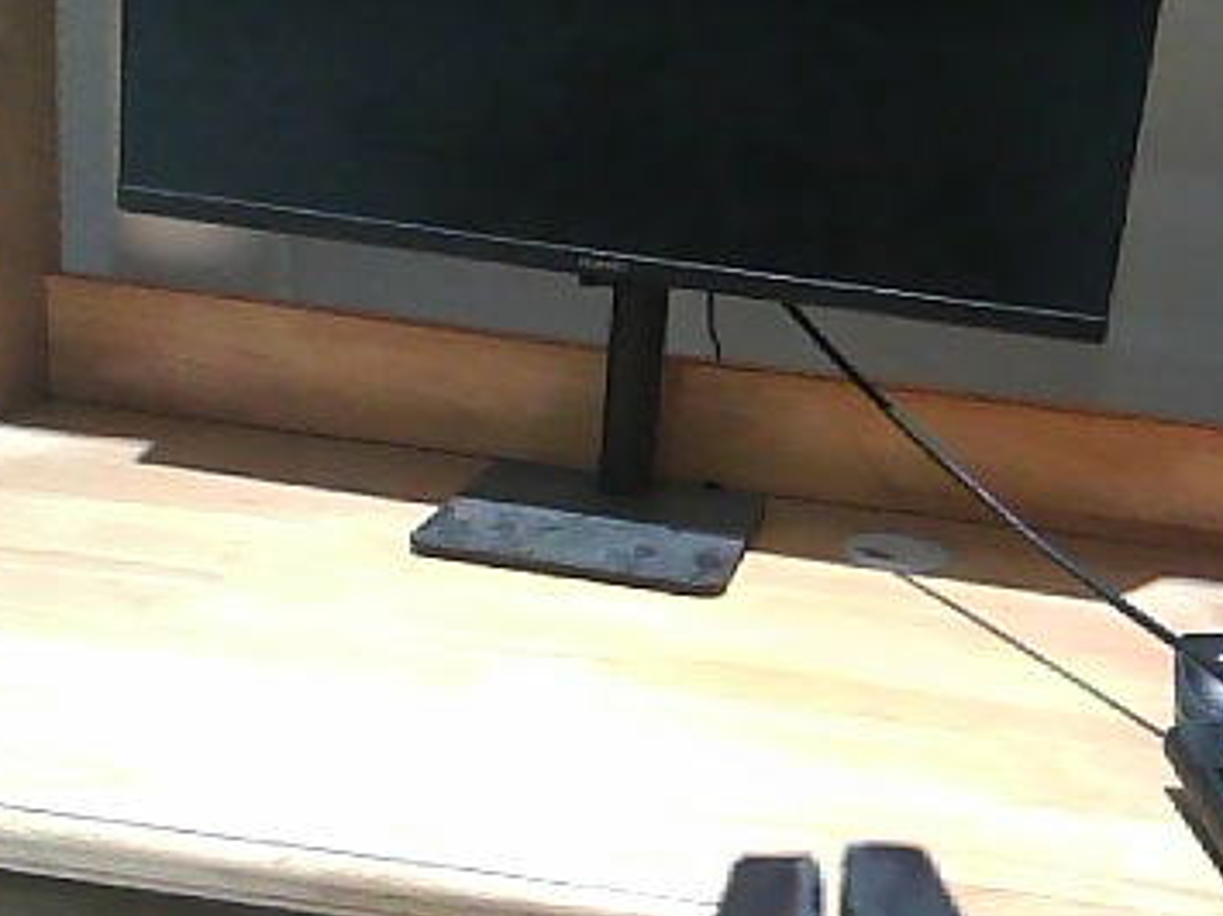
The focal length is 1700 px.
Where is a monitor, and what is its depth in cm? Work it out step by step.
Pixel: (642, 18)
Edge pixels: (122, 185), (1128, 185)
Span in the image = 1128 − 122 = 1006 px
True span ≈ 54.0 cm
Distance from the camera = focal length × true span / span in the image = 1700 × 54.0 / 1006 = 91.3 cm
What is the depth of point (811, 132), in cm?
90.1
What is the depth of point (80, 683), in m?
0.715
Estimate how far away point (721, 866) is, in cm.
64.1
